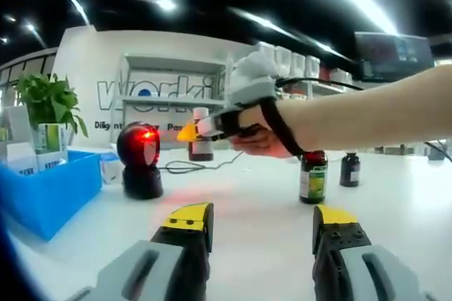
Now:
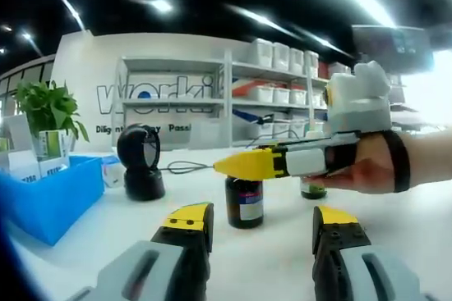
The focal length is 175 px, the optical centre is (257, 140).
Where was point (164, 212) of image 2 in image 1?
[163, 212]
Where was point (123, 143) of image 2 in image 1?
[123, 140]
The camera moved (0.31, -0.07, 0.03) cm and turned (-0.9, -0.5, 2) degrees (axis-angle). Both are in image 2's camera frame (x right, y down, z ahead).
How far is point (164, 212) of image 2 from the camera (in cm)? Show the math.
Same point in image 1: (163, 212)
Lens distortion: too large to triangulate
Depth: about 22.7 cm
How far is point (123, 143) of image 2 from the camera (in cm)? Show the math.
Same point in image 1: (123, 140)
Lens distortion: too large to triangulate
Depth: about 23.4 cm
